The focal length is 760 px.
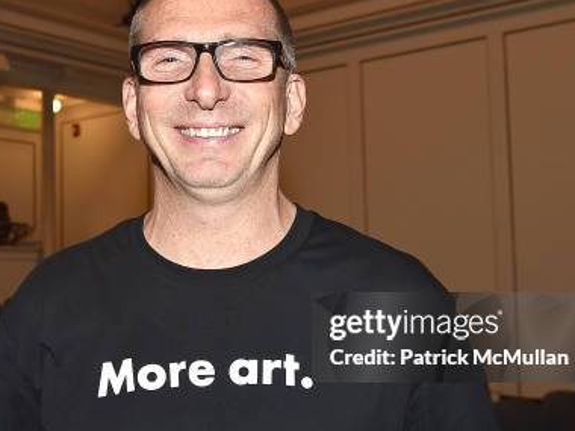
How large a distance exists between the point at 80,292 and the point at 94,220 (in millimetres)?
7877

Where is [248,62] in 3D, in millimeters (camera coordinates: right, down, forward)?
(-47, -185, 928)

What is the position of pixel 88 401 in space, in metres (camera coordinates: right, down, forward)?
(-0.23, 0.22, 0.87)

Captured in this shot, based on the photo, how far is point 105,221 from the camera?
8.42 meters

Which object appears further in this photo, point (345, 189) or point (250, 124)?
point (345, 189)

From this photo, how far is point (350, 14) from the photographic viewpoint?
624 centimetres

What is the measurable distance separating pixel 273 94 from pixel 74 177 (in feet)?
26.8

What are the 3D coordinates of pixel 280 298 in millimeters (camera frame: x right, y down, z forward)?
(-8, 100, 913)

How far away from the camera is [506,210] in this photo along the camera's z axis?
5742 mm

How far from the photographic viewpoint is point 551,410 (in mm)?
3560

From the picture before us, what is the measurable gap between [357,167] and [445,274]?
1.19 meters

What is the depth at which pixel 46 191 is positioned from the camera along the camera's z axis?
7.17 m

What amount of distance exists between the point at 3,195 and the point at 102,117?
1.49m

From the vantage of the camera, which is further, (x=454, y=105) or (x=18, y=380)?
(x=454, y=105)

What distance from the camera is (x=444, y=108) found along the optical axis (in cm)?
608

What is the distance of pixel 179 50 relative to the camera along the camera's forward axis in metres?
0.91

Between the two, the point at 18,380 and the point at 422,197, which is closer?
the point at 18,380

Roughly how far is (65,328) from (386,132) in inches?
222

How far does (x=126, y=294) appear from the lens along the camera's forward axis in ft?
3.00

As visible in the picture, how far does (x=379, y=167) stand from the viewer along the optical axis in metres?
6.42

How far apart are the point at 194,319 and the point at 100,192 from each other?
7.85 metres
